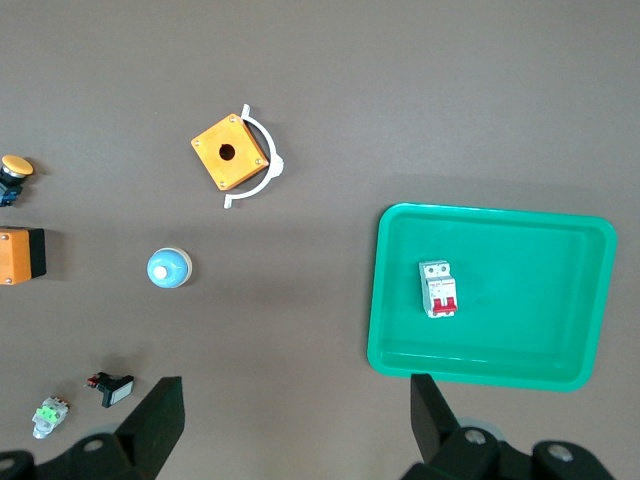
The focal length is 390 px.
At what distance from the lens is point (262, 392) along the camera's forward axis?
0.631 m

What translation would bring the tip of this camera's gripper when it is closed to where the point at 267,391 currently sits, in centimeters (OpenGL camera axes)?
(-7.9, -18.5, -46.7)

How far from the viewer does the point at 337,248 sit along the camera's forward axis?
58.5 centimetres

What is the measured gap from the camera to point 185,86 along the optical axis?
561 millimetres

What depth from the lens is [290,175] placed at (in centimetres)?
57.2

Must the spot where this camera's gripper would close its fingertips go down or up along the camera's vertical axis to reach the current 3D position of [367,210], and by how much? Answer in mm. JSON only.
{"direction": "up", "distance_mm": 106}

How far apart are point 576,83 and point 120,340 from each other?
0.787 meters

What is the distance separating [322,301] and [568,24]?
1.686 ft

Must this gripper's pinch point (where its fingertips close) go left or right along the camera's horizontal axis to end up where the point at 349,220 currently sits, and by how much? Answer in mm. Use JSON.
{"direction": "right", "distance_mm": 51}

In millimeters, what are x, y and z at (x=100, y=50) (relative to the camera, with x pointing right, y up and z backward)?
(-325, 280, -560)

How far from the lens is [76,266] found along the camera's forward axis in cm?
61.7

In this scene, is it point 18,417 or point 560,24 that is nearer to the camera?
point 560,24

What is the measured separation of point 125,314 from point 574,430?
740 mm

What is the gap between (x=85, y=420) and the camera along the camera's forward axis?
0.661 meters

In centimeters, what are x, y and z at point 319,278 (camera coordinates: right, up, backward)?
(-0.4, -5.7, -59.4)

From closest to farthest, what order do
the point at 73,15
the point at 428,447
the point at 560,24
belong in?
the point at 428,447 → the point at 560,24 → the point at 73,15

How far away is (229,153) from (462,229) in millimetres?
349

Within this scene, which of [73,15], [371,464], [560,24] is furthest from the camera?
[371,464]

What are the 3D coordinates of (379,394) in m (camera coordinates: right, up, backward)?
(0.091, -0.245, -0.618)

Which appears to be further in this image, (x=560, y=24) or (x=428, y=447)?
(x=560, y=24)

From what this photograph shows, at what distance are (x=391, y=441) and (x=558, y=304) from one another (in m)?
0.339

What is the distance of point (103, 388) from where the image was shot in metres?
0.604

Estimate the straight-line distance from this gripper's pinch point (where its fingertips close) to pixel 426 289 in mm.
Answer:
410

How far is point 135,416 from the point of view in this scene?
0.385 feet

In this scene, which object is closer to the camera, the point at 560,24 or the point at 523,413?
the point at 560,24

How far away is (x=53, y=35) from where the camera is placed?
0.561m

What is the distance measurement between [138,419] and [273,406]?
562 millimetres
